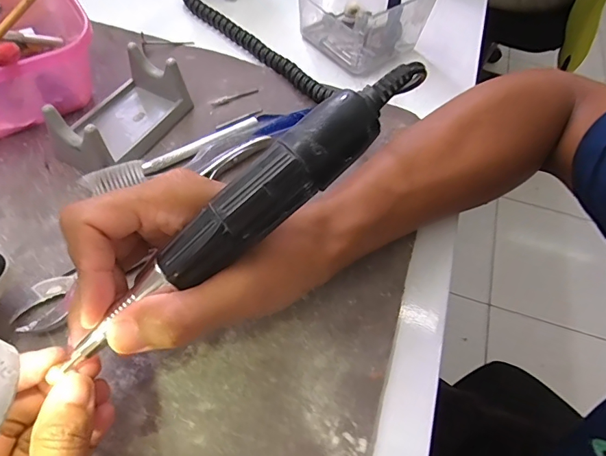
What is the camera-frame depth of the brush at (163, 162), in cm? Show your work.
Edge pixels: (80, 184), (258, 122)
Actual size across the view ≈ 13.4 cm
Apparent size = √((258 - 80)² + (184 - 122)²) = 188 px
Focal length ≈ 430 px
Depth = focal length × actual size / apparent size = 430 × 13.4 / 188 = 30.6 cm
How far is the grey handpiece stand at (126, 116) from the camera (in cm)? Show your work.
Edge pixels: (58, 158), (179, 68)
Actual size across the view ≈ 10.9 cm
Apparent size = √((179 - 58)² + (158 - 68)²) = 151 px
Depth = focal length × actual size / apparent size = 430 × 10.9 / 151 = 31.0 cm
